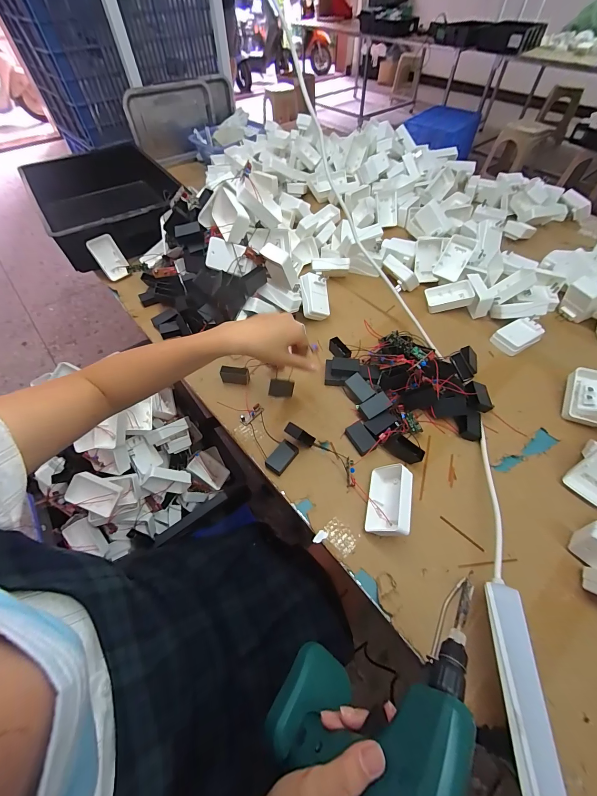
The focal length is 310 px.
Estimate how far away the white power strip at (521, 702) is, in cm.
28.7
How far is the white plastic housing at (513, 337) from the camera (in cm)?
60.7
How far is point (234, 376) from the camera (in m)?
0.55
